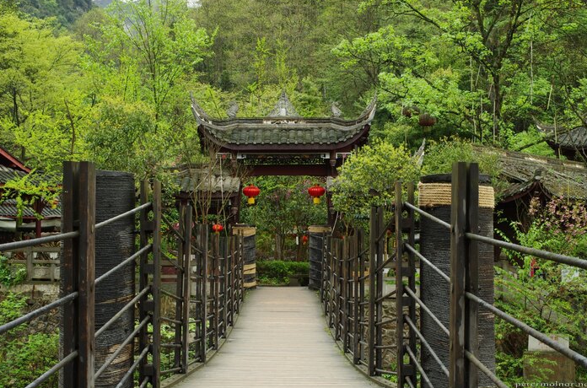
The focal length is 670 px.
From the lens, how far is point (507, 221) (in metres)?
13.4

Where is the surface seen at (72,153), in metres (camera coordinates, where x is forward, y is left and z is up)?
(13.17, 4.35, 0.80)

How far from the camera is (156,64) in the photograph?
20.9 meters

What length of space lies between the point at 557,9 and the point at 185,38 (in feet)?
39.4

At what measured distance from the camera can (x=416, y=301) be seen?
365 cm

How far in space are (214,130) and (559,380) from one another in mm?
8761

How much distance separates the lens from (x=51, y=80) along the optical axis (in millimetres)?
20522

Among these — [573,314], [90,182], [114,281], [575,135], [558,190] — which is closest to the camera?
[90,182]

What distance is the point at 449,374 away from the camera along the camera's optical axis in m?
2.44

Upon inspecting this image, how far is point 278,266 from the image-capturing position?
17.2 m

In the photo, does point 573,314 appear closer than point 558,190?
Yes

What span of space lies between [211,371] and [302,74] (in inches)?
1068

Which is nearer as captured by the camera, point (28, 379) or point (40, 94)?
point (28, 379)

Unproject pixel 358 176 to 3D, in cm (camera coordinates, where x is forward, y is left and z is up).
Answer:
(1238, -119, 32)

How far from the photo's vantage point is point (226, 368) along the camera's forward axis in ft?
19.2

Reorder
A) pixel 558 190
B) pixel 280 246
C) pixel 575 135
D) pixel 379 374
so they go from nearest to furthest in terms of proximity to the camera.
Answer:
1. pixel 379 374
2. pixel 558 190
3. pixel 575 135
4. pixel 280 246

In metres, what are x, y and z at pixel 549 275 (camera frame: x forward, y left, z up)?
(8.52, -3.26, -1.04)

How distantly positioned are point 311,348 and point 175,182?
24.7 ft

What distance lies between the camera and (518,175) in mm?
13158

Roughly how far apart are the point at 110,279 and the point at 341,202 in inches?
382

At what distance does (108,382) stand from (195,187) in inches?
439

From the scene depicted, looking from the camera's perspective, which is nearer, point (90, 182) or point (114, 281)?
point (90, 182)

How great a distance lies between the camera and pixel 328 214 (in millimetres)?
14817
